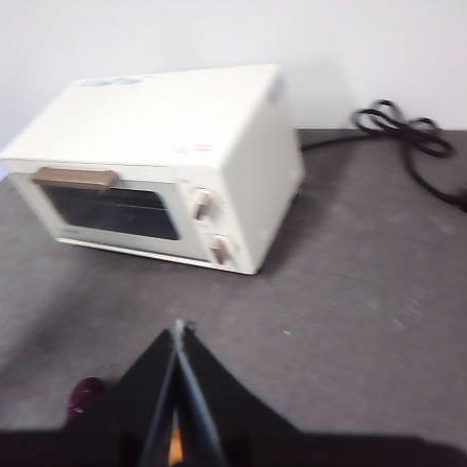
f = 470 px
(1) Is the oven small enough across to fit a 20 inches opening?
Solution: Yes
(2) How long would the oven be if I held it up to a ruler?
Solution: 16.6 inches
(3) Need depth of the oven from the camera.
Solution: 21.0 inches
